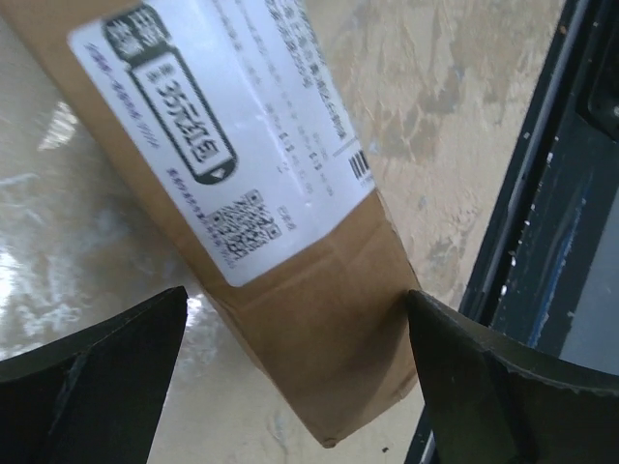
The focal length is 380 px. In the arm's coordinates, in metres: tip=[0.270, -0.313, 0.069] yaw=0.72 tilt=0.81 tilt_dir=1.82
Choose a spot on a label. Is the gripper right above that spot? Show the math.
Label: pixel (218, 87)
Spot straight below the gripper: (294, 297)
Offset right in the image ≈ -0.034 m
Offset up in the image ≈ 0.069 m
Image right, in the arm's axes = (cos(yaw), sin(yaw)) = (cos(0.72), sin(0.72)) = (0.752, 0.659)
Image up, in the arm's axes = (-sin(yaw), cos(yaw)) = (-0.659, 0.752)
Move = offset right × image right + offset up × image up = -0.034 × (0.752, 0.659) + 0.069 × (-0.659, 0.752) = (-0.071, 0.029) m
Goal = tip + move = (0.270, -0.313) + (-0.071, 0.029) = (0.199, -0.284) m
Distance to move = √((-0.071)² + 0.029²) = 0.077 m
Lined up (within 0.02 m)? 0.077 ≥ 0.02, so no
